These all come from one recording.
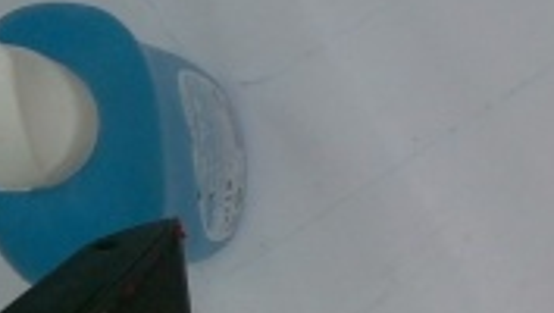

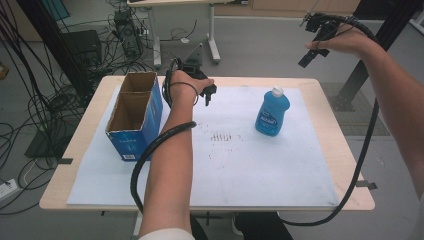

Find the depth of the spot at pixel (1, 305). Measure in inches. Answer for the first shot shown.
14.5
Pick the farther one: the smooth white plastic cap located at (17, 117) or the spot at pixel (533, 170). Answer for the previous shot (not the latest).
spot at pixel (533, 170)
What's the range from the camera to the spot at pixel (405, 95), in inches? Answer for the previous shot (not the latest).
13.8
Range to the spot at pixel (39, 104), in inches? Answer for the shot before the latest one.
6.6
